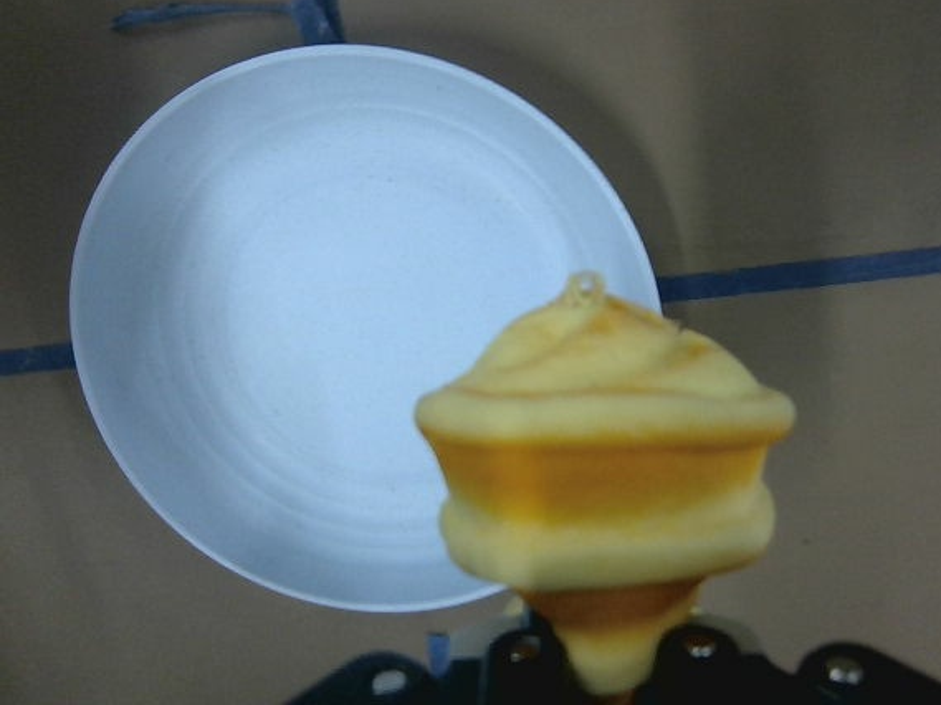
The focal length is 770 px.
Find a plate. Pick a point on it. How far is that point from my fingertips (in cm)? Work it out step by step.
Where the fingertips would meet: at (589, 584), depth ≈ 16.0 cm
Plate: at (321, 229), depth ≈ 27.4 cm
Forward = object depth − fingertip depth = 27.4 − 16.0 = 11.4 cm
Right of the fingertips ≈ -8.7 cm
Down from the fingertips ≈ -8.6 cm
Total distance = √(forward² + right² + down²) = √(11.4² + (-8.7)² + (-8.6)²) = 16.7 cm
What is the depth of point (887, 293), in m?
0.277
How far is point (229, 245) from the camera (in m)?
0.276
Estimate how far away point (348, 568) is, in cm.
29.1
